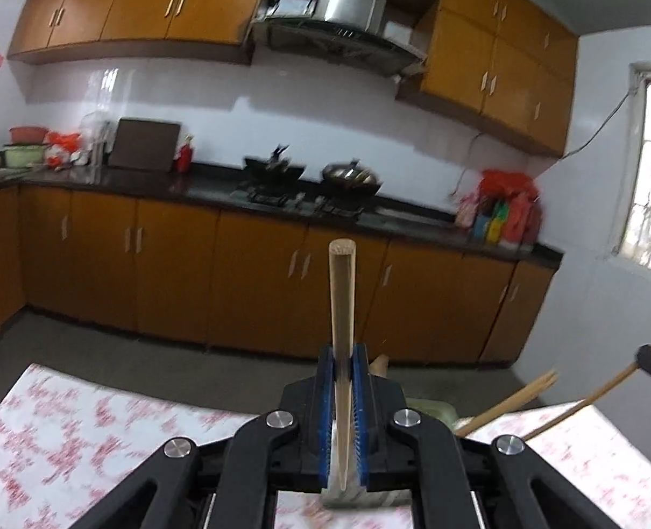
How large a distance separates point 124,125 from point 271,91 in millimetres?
901

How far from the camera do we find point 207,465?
65 mm

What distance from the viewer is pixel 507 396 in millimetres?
1649

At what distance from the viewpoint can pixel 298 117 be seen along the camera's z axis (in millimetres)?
1785

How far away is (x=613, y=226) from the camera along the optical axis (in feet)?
4.366

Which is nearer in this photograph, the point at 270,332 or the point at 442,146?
the point at 270,332

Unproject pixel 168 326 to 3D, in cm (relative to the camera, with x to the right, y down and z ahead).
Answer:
(-76.9, 29.6, 147.1)

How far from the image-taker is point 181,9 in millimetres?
1153

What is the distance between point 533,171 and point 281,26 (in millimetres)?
1925

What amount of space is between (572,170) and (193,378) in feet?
8.119

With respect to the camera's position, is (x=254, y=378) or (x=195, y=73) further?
(x=195, y=73)

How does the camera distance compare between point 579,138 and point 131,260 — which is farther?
point 579,138

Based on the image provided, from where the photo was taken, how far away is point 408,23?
165.7 cm

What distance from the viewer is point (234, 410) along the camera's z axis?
1.240 metres

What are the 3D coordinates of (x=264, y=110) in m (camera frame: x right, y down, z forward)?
(-0.355, -0.885, 1.744)

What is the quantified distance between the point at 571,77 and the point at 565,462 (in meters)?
2.340

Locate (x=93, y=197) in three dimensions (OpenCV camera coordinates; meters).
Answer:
(-1.045, -0.304, 1.203)

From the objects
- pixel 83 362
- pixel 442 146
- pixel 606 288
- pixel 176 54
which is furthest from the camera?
pixel 442 146

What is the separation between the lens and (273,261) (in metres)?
1.446

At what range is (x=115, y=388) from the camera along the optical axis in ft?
3.716

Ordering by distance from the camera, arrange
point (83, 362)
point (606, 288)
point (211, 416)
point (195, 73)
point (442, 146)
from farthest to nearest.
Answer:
point (442, 146), point (195, 73), point (606, 288), point (83, 362), point (211, 416)

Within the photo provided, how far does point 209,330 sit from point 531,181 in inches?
88.35

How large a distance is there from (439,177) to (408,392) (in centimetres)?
134.3
